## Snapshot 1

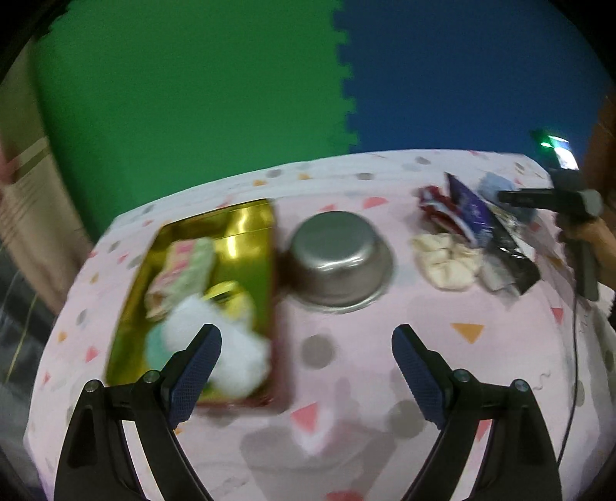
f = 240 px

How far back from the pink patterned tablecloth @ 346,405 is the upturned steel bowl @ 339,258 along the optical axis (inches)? 2.1
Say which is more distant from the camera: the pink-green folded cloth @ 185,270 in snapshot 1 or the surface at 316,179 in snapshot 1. surface at 316,179 in snapshot 1
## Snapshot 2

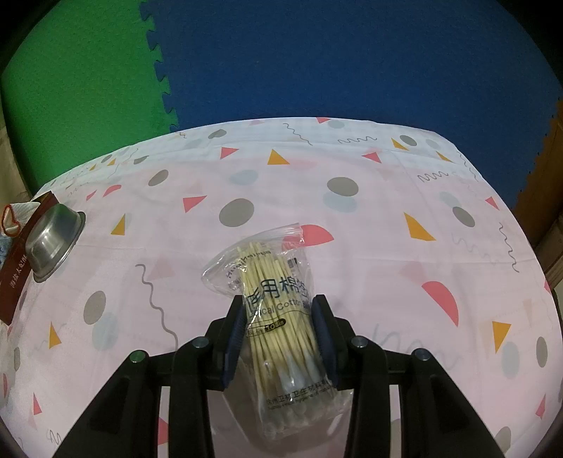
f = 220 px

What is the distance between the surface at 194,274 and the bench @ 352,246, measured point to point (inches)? 4.5
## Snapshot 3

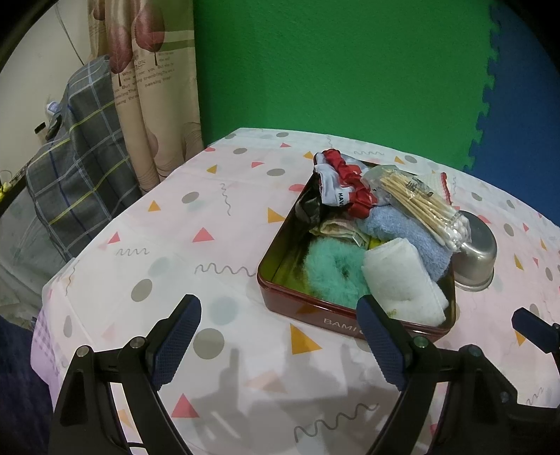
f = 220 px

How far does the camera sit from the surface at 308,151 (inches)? 17.1
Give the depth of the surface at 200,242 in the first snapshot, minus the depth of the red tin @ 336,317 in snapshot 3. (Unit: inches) 5.1
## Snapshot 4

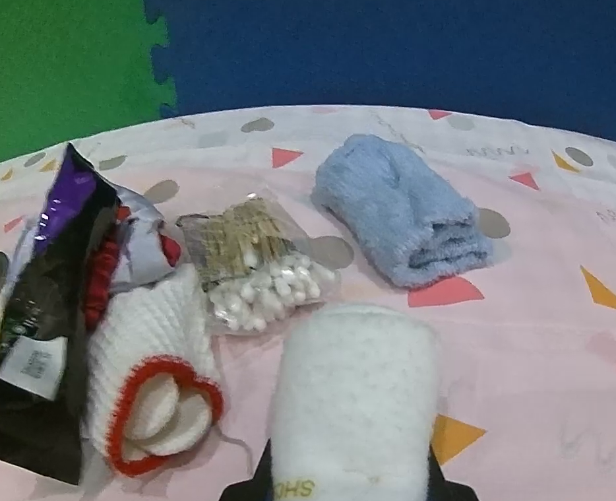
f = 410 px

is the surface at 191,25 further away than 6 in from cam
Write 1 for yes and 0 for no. 1
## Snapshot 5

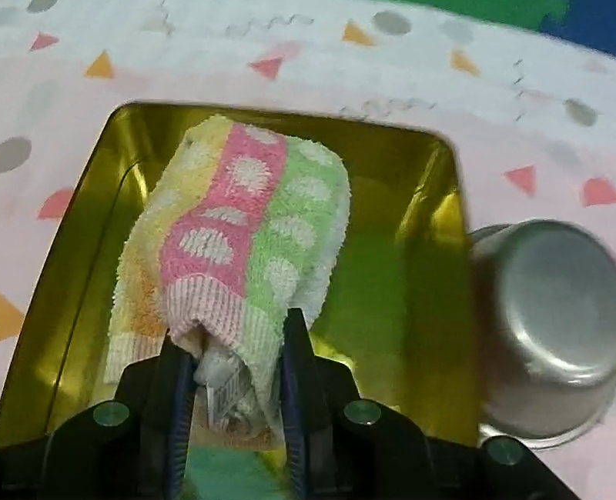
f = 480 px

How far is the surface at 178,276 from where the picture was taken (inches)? 4.4
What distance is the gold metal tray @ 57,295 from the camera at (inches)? 7.1
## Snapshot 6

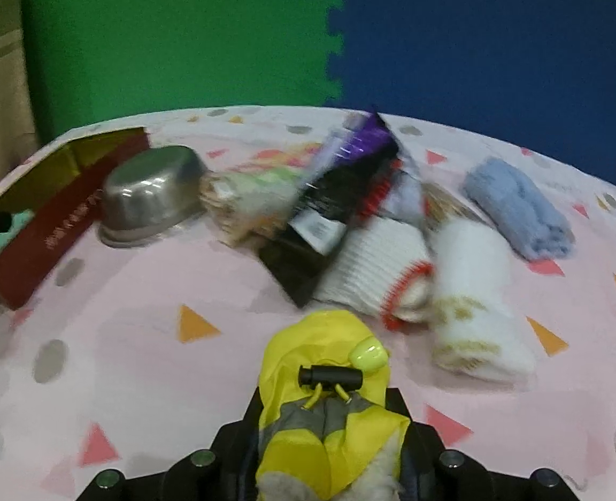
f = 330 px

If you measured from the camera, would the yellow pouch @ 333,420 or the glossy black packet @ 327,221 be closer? yellow pouch
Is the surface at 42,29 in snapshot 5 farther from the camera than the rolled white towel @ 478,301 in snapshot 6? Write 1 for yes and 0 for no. 1
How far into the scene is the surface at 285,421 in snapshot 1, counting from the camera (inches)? 6.2
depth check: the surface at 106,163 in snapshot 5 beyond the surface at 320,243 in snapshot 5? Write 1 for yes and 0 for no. 1
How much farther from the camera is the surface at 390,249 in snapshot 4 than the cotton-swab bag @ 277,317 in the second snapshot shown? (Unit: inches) 3.2
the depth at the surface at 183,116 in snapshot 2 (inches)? 13.5
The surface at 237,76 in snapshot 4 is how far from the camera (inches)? 15.9
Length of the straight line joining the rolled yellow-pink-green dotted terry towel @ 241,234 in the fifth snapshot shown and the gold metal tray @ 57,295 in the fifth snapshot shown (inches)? 4.3
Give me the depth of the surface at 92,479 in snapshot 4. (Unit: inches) 4.7
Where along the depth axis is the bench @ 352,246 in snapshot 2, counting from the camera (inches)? 6.0
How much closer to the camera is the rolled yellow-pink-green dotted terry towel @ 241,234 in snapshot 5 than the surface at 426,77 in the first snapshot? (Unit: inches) 8.0
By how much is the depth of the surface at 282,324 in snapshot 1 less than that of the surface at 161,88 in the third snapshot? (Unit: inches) 5.2
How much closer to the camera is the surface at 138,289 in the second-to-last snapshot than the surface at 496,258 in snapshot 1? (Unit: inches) 2.8
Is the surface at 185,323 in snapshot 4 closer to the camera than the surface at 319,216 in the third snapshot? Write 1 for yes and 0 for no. 1
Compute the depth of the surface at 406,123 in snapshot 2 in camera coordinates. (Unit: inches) 12.4
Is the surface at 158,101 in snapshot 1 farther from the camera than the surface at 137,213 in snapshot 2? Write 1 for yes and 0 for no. 1
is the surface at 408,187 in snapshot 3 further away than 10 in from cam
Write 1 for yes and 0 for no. 0
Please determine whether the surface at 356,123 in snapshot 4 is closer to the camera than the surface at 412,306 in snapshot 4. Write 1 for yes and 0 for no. 0
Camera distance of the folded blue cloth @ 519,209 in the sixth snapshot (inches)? 8.8
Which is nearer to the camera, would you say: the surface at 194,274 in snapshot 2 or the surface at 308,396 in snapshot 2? surface at 308,396 in snapshot 2
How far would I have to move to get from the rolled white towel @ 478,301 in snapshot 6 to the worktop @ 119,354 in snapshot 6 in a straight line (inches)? 7.7
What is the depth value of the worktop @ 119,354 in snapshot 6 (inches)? 6.4
